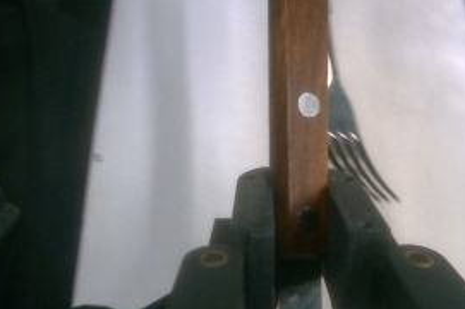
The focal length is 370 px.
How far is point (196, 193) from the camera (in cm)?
14.6
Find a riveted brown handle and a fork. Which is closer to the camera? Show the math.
Riveted brown handle: pixel (299, 203), depth ≈ 8.1 cm
Fork: pixel (349, 158), depth ≈ 17.8 cm
Comparison: 8.1 < 17.8
Closer: riveted brown handle
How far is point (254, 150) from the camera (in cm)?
16.1
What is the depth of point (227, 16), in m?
0.178
